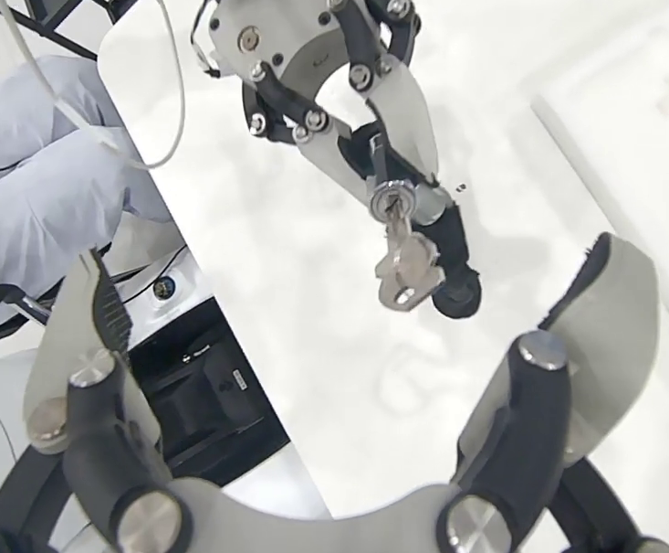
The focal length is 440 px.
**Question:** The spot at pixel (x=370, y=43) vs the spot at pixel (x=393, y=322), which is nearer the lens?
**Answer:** It looks like the spot at pixel (x=370, y=43) is nearer.

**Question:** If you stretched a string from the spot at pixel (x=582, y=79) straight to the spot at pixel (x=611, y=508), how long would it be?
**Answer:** Around 14.8in.

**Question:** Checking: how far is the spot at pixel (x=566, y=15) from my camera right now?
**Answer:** It's about 15.0in away.

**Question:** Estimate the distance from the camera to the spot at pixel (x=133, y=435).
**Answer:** It's about 3.2in away.

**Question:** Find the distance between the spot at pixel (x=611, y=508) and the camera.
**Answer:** Close to 3.2in.

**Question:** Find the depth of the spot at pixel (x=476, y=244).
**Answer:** Close to 16.5in.

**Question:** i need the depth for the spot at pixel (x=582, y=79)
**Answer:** 13.7in or so.

